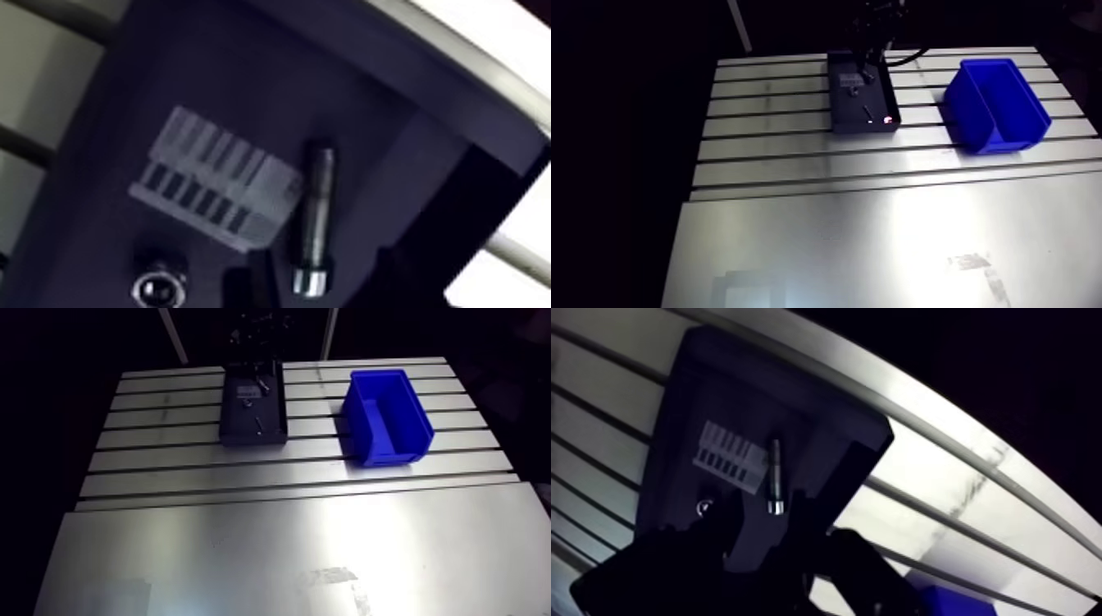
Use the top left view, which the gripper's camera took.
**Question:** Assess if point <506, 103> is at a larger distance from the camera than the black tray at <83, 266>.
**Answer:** No.

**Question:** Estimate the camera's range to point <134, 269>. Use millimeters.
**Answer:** About 214 millimeters.

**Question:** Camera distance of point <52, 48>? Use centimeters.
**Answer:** About 18.8 centimeters.

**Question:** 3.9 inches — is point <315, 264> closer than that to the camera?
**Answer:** No.

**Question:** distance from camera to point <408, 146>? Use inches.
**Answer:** About 7.8 inches.

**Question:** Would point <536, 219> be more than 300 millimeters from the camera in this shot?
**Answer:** No.

